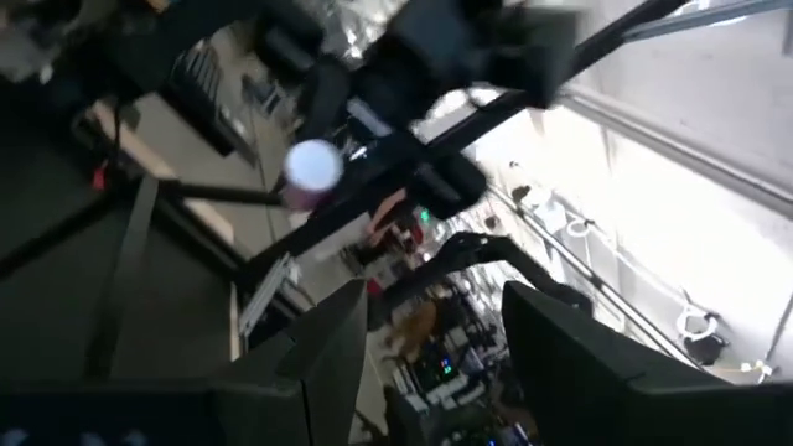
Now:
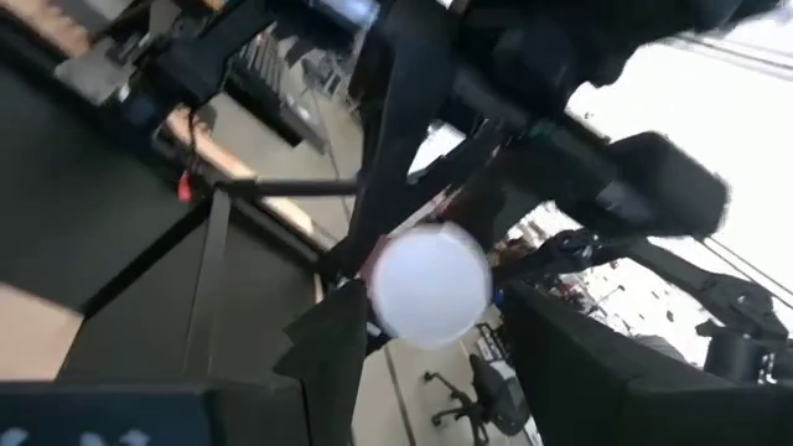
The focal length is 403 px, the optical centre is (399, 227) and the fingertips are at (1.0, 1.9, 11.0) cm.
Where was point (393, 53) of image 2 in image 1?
[318, 84]
